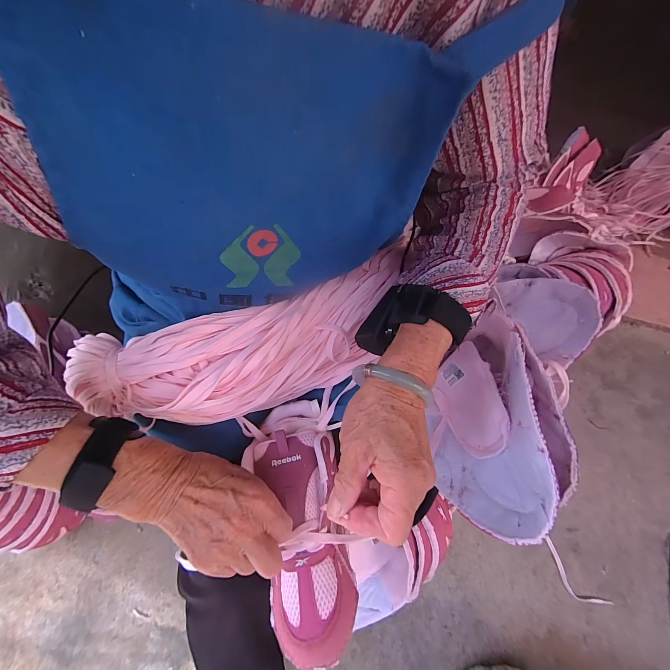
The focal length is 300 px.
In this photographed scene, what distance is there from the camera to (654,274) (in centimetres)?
85.8

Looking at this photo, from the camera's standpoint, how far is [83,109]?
0.138m

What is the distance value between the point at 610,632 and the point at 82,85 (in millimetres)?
1006

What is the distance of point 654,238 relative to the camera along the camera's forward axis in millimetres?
896

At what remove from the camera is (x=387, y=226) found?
0.801 feet

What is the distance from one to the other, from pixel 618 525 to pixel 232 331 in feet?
2.838

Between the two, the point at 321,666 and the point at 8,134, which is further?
the point at 321,666

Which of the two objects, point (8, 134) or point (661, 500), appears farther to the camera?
point (661, 500)

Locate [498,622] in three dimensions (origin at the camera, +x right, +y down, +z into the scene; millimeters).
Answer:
(307, 541, 555)

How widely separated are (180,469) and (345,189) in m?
0.253

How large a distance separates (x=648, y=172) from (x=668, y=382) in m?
0.652

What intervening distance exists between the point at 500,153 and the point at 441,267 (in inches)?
3.34

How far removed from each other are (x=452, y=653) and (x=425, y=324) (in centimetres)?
68.3

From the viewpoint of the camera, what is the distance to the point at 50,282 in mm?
508

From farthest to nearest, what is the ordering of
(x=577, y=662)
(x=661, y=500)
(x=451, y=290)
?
(x=661, y=500), (x=577, y=662), (x=451, y=290)

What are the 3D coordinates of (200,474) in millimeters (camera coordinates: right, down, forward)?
(-110, 115, 243)

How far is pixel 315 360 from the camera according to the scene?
305 mm

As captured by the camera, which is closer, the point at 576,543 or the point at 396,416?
the point at 396,416

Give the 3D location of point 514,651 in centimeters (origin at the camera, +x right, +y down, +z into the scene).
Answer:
(32.7, 57.7, 53.9)

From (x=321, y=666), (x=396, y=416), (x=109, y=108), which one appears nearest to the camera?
(x=109, y=108)

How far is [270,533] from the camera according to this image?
24.7cm

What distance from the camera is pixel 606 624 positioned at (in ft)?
1.829

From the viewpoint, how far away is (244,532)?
229mm
